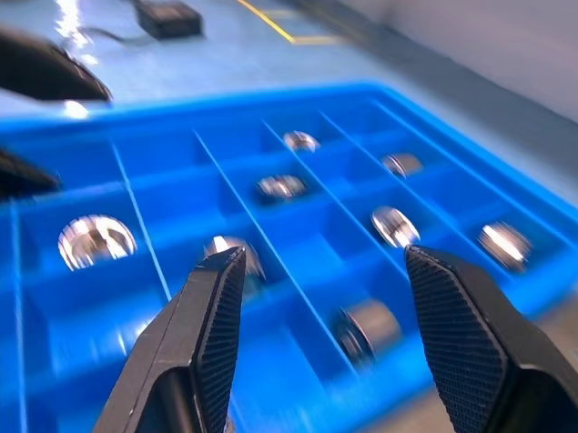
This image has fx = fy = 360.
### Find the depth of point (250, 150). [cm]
28.5 cm

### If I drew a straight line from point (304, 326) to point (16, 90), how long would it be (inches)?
7.2 in

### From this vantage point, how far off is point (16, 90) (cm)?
17.4 cm

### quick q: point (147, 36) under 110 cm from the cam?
yes

